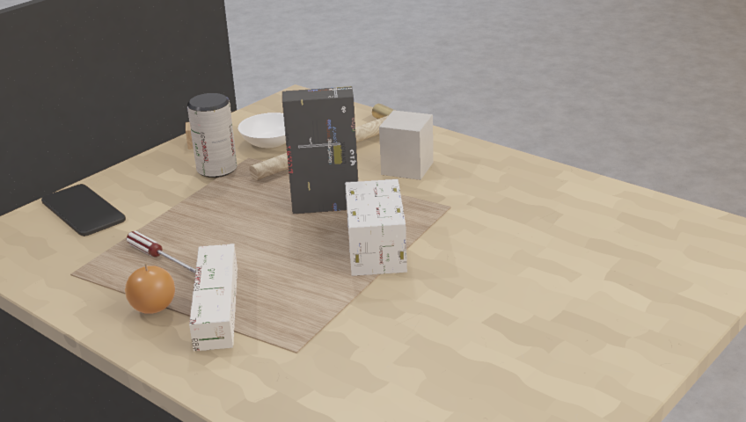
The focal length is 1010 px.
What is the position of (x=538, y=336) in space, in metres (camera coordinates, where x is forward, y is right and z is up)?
(1.219, 0.200, -0.151)

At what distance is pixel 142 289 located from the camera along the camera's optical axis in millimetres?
1258

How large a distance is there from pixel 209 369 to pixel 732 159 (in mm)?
2751

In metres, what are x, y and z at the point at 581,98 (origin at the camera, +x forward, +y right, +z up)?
(4.025, 0.831, 0.446)

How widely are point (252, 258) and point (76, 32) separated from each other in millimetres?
645

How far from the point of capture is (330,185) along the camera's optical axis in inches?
58.48

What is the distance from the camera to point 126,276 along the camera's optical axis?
137.3 cm

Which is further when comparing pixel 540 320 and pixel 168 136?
pixel 168 136

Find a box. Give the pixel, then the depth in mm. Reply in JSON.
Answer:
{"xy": [406, 144], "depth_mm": 1566}

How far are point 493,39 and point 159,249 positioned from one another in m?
3.484

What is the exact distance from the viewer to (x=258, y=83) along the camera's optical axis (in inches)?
170.14

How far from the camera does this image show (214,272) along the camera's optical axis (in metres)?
1.295

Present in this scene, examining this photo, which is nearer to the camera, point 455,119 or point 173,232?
point 173,232

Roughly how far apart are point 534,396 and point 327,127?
1.691ft

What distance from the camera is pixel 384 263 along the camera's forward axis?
1342mm

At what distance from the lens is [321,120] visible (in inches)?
56.48

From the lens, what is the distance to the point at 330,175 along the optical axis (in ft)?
4.848

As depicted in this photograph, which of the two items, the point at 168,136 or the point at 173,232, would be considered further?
the point at 168,136
